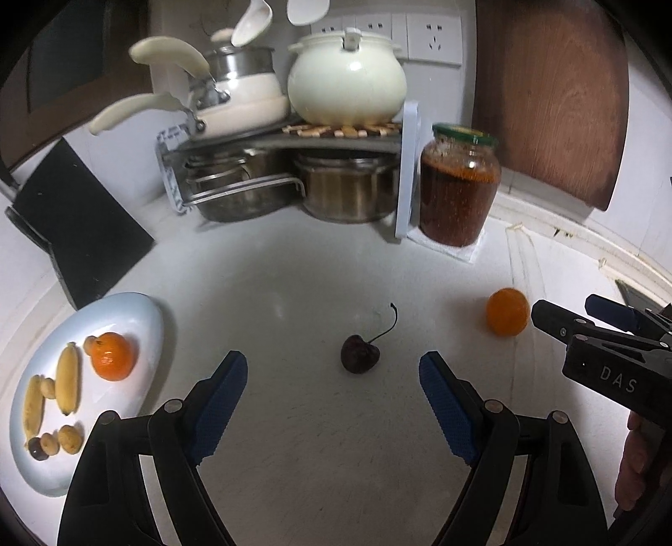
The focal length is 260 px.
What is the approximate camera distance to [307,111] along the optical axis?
0.891 ft

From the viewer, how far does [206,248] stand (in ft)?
1.088

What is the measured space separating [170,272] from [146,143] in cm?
27.7

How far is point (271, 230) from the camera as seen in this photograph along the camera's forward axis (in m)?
0.352

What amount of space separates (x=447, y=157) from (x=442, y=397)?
252 millimetres

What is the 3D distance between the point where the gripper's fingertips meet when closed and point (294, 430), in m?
0.076

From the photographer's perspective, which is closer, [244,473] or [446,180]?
[244,473]

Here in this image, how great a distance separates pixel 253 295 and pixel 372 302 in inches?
4.71

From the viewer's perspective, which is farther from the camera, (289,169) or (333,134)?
(289,169)

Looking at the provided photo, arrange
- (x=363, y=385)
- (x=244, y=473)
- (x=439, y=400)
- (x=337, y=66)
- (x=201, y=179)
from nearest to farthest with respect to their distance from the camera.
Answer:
1. (x=439, y=400)
2. (x=244, y=473)
3. (x=363, y=385)
4. (x=337, y=66)
5. (x=201, y=179)

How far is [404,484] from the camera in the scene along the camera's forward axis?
0.409 feet

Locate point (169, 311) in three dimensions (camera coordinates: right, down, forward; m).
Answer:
(-0.181, 0.029, 0.244)

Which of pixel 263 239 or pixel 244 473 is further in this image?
pixel 263 239

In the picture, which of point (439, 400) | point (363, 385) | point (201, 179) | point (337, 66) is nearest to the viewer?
point (439, 400)

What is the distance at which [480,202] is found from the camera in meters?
0.254

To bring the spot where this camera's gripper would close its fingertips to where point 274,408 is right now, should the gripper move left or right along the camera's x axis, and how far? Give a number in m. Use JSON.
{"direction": "left", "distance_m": 0.042}

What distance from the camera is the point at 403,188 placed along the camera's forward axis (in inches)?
9.81

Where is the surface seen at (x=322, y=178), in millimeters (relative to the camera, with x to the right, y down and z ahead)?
(-13, -135, 308)

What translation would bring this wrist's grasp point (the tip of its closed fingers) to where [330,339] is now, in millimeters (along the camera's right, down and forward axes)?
(-2, 11, 85)

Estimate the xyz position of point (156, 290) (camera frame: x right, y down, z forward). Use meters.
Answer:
(-0.223, 0.006, 0.271)

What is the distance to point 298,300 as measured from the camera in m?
0.250

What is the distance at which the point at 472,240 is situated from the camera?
298 mm

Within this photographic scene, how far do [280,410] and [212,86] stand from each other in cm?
39.2

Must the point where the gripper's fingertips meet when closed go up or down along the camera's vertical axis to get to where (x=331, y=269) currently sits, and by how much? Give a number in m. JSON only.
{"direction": "up", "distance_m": 0.052}

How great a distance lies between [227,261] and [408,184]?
23.1 cm

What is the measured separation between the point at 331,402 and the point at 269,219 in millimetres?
291

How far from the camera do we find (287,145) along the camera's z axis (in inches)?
10.46
